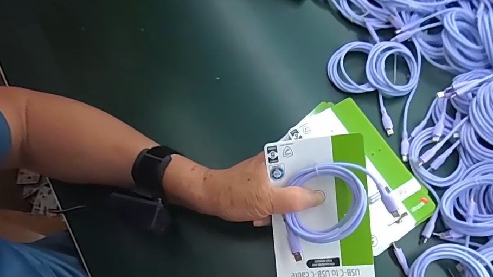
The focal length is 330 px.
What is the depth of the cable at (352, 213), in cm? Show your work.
Edges: (288, 242), (391, 194)
Actual span ~ 11.5 cm
Span in pixels = sqrt((391 - 288)**2 + (242 - 194)**2) = 114 px
Depth = focal length * actual span / span in pixels = 330 * 11.5 / 114 = 33.3 cm
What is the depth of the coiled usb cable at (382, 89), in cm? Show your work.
Edges: (327, 67), (393, 125)
Actual span ~ 12.5 cm
Span in pixels = sqrt((393 - 327)**2 + (125 - 67)**2) = 88 px
Depth = focal length * actual span / span in pixels = 330 * 12.5 / 88 = 46.9 cm
